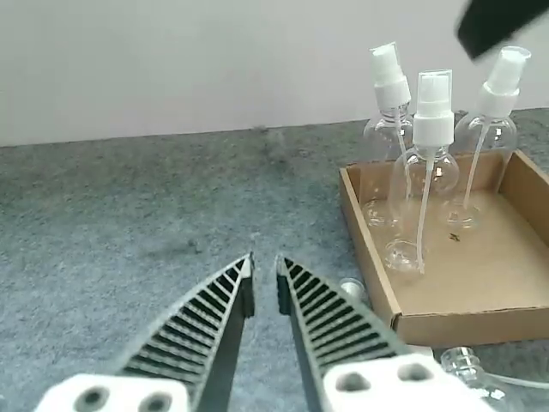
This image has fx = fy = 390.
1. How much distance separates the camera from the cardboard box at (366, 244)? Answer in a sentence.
Along the camera's viewing axis, the cardboard box at (366, 244) is 26.2 centimetres out.
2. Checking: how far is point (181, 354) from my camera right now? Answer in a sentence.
The camera is separated from point (181, 354) by 8.7 centimetres.
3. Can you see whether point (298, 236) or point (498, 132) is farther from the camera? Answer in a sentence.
Of point (298, 236) and point (498, 132), the one farther from the camera is point (298, 236).
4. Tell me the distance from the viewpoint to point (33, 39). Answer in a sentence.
The distance between the lens and point (33, 39) is 41.6 centimetres.
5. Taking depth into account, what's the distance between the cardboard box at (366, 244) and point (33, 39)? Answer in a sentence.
As the crow flies, the cardboard box at (366, 244) to point (33, 39) is 41.2 centimetres.
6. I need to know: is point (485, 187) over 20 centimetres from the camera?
yep
